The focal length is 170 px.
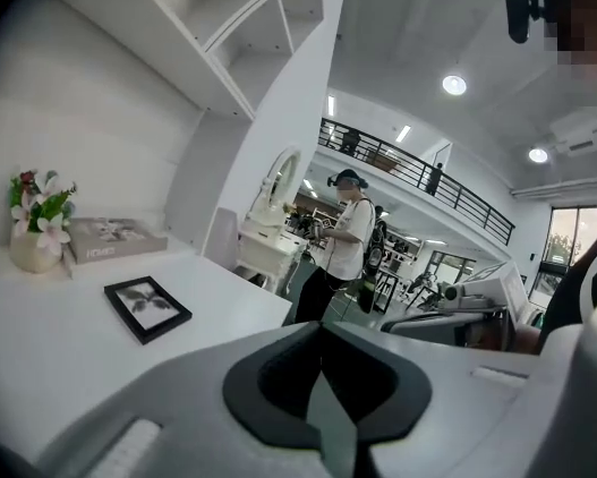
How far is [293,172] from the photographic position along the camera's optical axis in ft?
6.042

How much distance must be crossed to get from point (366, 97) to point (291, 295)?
5152mm

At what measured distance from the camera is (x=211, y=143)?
0.558m

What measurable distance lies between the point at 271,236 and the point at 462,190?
212.36 inches

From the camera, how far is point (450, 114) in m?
2.754

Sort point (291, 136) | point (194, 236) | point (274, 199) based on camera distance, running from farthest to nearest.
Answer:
point (274, 199) > point (291, 136) > point (194, 236)

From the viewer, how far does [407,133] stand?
384.6 centimetres

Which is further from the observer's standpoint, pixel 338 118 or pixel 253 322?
pixel 338 118

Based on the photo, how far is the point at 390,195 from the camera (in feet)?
12.469

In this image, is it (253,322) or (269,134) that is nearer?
(253,322)

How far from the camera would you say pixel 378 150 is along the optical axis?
387.3 centimetres

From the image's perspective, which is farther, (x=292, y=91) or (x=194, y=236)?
(x=292, y=91)

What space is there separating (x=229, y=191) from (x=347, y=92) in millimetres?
4842

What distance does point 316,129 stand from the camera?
6.617ft

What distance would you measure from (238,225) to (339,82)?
4.835 meters

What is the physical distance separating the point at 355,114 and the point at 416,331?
5564 millimetres

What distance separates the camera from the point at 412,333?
10.2 cm

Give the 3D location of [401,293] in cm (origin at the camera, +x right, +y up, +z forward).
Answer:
(242.6, -132.5, 350.9)

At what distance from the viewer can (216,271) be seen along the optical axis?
55.4cm

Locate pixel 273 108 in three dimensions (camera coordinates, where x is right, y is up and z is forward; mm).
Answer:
(-184, 858, 971)

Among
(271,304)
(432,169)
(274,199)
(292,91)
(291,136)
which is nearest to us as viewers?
(271,304)

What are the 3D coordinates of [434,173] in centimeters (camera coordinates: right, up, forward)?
(358.2, 178.3, 356.4)

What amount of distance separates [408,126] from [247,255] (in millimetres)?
5382
